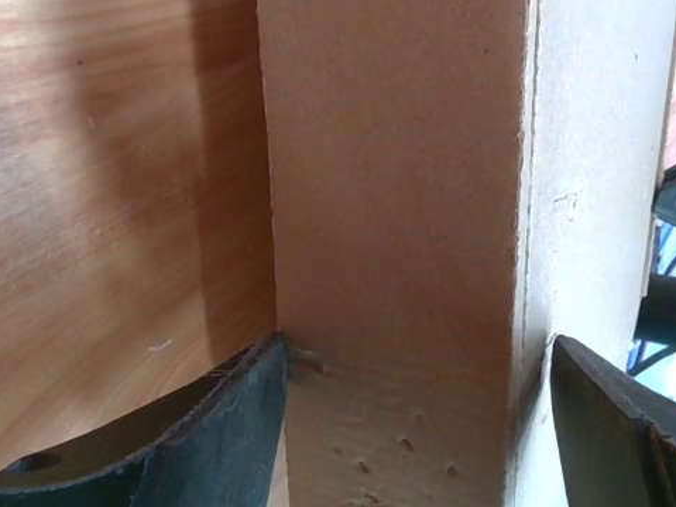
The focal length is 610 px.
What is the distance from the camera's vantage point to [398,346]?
0.132m

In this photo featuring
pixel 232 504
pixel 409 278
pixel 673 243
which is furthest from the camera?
pixel 673 243

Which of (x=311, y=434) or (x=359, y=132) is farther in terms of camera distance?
(x=311, y=434)

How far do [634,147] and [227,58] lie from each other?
0.156 metres

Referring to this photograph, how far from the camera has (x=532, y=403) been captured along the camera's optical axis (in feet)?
0.451

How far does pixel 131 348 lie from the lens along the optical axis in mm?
158

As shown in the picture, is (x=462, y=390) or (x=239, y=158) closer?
(x=462, y=390)

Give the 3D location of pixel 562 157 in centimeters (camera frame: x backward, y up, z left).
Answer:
(-13.2, 2.2, -5.0)

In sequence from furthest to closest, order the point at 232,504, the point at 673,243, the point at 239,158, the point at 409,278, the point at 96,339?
the point at 673,243 → the point at 239,158 → the point at 96,339 → the point at 409,278 → the point at 232,504

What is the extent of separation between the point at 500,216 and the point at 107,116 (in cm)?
9.0

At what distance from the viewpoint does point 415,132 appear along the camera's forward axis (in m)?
0.118

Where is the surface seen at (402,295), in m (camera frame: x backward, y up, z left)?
(-0.128, -0.009, -0.014)

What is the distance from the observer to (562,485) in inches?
7.07

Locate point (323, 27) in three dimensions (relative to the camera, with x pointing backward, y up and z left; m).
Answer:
(-0.123, 0.044, 0.002)

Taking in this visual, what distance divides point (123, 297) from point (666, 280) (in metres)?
0.482

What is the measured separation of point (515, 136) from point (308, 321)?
63 mm

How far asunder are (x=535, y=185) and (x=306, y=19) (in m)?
0.056

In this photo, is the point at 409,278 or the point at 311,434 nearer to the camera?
the point at 409,278

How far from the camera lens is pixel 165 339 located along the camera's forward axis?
0.542 feet

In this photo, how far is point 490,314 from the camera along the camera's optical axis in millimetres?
120

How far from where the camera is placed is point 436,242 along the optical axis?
0.122 meters

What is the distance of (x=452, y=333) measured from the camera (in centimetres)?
12.5

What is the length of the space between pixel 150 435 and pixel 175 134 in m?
0.091
